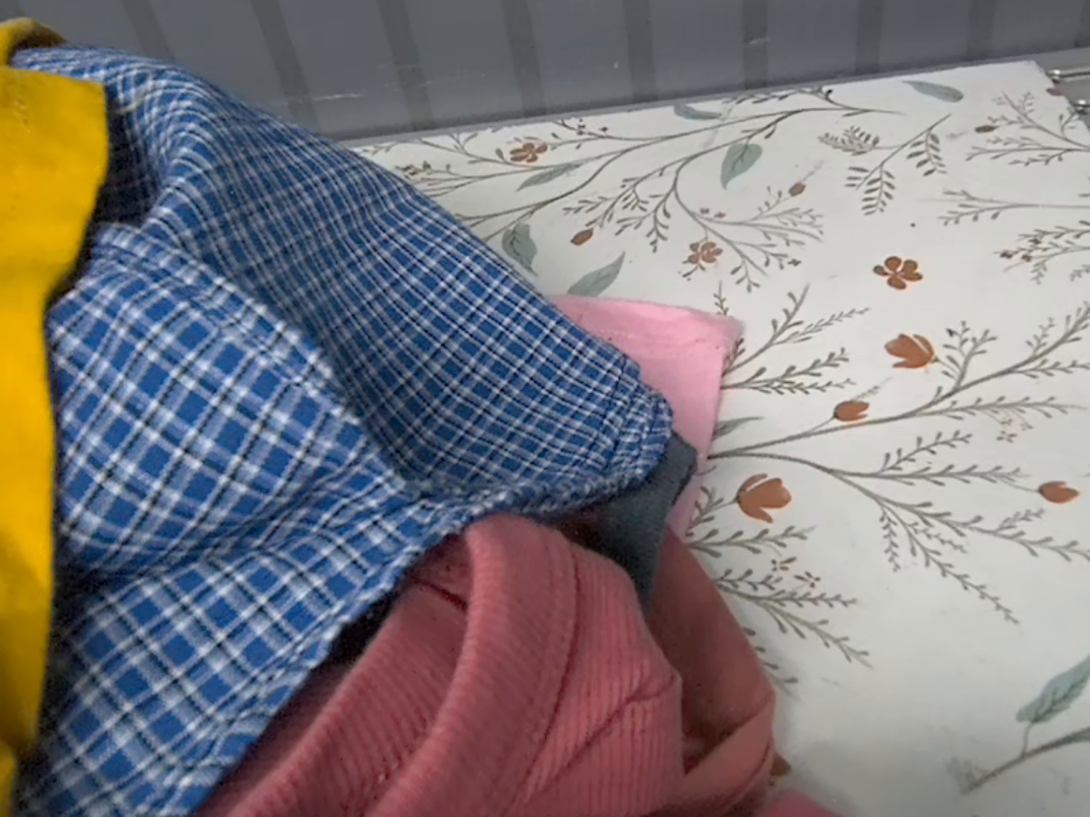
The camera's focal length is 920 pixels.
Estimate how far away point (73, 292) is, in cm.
14.9
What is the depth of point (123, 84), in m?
0.197
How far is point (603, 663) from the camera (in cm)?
14.9
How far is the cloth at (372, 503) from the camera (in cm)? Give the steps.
True span ~ 8.8 cm
Edges: (56, 502), (589, 504)
Span in pixels = sqrt((589 - 56)**2 + (504 - 502)**2) = 533 px
Depth = focal length * true span / span in pixels = 920 * 8.8 / 533 = 15.2 cm
